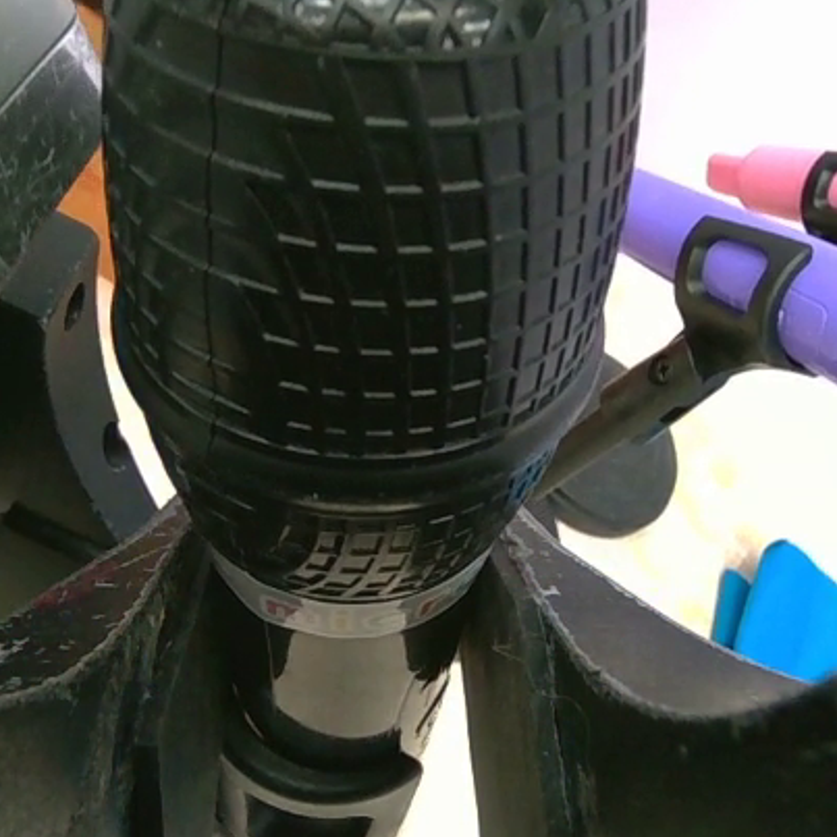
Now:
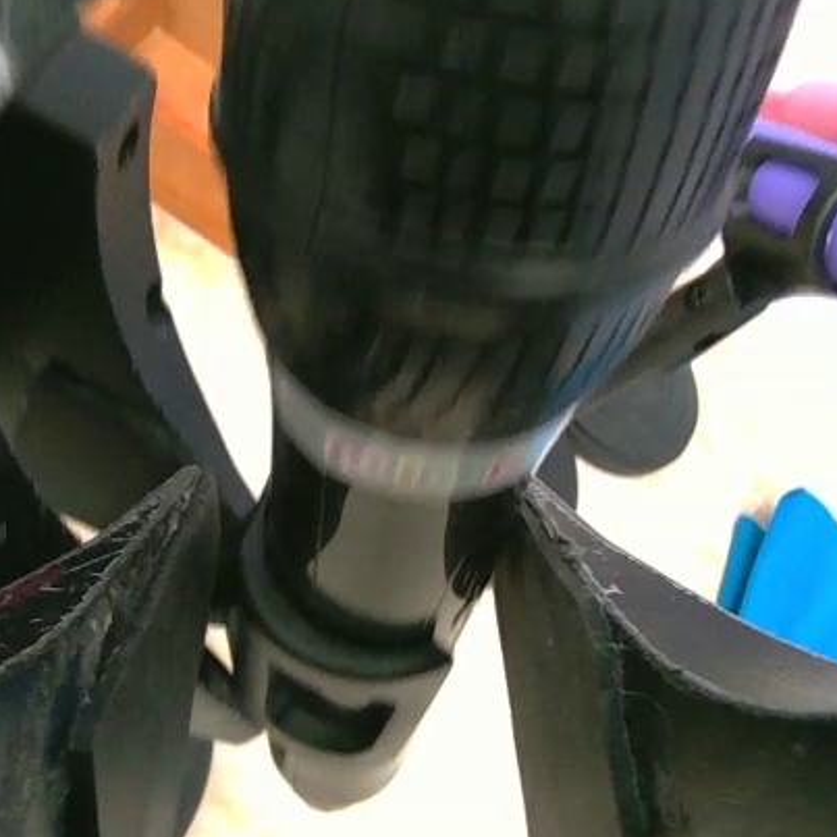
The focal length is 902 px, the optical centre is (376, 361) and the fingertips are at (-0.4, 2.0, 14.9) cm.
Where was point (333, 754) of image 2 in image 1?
out of view
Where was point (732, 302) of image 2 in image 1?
[694, 376]
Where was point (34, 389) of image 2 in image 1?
out of view
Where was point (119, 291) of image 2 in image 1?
[75, 441]
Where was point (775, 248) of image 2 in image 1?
[731, 324]
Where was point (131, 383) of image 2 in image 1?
[93, 523]
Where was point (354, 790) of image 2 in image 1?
out of view
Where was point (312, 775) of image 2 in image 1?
out of view
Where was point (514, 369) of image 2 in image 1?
[421, 535]
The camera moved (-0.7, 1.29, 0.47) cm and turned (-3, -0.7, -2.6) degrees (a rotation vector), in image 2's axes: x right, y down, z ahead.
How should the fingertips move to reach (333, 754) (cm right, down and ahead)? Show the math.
Same point in image 1: out of view, so can't triangulate
Depth by eye: about 14.9 cm
Right of the camera = (x - centre x) * depth / focal length = (333 - 376) * 14.9 / 902 = -0.7 cm
Down from the camera = (y - centre y) * depth / focal length = (754 - 361) * 14.9 / 902 = 6.5 cm
From the fingertips = (right, down, depth) - fingertips = (-0.7, 6.5, 14.9) - (-0.4, 2.0, 14.9) = (-0.3, 4.5, 0.0) cm
Is that point where the fingertips would close? no
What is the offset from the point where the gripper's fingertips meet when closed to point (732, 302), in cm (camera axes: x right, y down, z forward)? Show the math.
Same point in image 1: (694, 376)
Lens distortion: small
With the camera's turn undone = (694, 376) rotated by (3, 0.7, 2.6) degrees = (707, 343)
Disparity in y = 343 - 302 = 41 px
Pixels from centre = 343 - 361 = -18 px
Depth = (focal length * move down - pixels from centre * move ahead) / disparity = (902 * 1.29 - (-18) * 0.47) / 41 = (1163.58 - (-8.46)) / 41 = 1172.04 / 41 = 28.6 cm
Right of the camera = (x - centre x) * depth / focal length = (732 - 376) * 28.6 / 902 = 11.3 cm
Down from the camera = (y - centre y) * depth / focal length = (302 - 361) * 28.6 / 902 = -1.9 cm
From the fingertips = (right, down, depth) - fingertips = (11.3, -1.9, 28.6) - (-0.4, 2.0, 14.9) = (11.7, -3.9, 13.7) cm
Is that point where the fingertips would close? no
